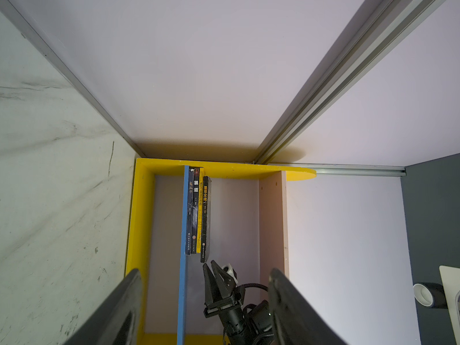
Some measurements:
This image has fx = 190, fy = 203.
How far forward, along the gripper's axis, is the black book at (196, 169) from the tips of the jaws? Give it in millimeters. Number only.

418

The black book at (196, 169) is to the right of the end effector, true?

no

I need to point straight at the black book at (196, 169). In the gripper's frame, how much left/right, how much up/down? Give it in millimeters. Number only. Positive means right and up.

-26, -152

